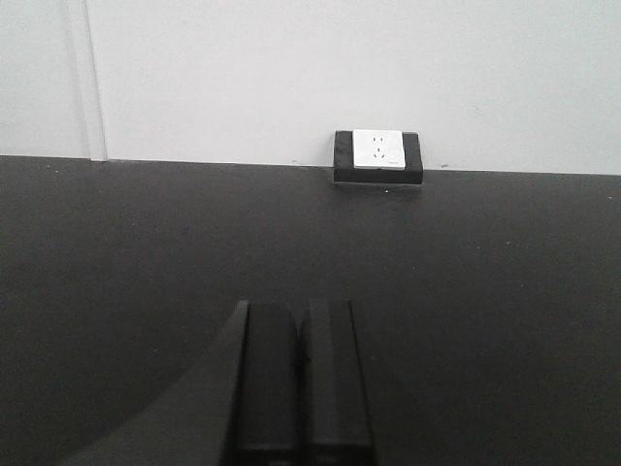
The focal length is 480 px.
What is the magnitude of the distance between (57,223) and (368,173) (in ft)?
1.52

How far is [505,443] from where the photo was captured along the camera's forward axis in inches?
12.28

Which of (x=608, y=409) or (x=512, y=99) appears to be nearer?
(x=608, y=409)

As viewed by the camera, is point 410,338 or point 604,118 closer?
point 410,338

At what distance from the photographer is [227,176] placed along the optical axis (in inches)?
31.93

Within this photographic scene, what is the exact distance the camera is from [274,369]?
92 millimetres

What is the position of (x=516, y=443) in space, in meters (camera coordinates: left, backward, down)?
(-0.140, -0.312, 0.150)

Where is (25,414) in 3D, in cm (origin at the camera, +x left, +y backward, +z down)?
(18.4, -32.2, 13.6)

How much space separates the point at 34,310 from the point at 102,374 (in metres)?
0.12

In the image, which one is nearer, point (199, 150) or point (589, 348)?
point (589, 348)

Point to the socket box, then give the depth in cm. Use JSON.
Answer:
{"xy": [378, 156], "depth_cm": 80.0}

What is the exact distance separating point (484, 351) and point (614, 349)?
0.11 m

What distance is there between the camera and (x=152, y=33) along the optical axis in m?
0.81

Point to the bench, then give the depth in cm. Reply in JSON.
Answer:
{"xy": [486, 272], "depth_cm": 52.6}

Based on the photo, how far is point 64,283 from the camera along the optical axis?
477mm

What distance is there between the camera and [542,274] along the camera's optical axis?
525 mm

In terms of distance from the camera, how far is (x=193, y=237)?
58.5 cm

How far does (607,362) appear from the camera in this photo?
1.281 ft

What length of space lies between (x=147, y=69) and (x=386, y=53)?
1.351 ft
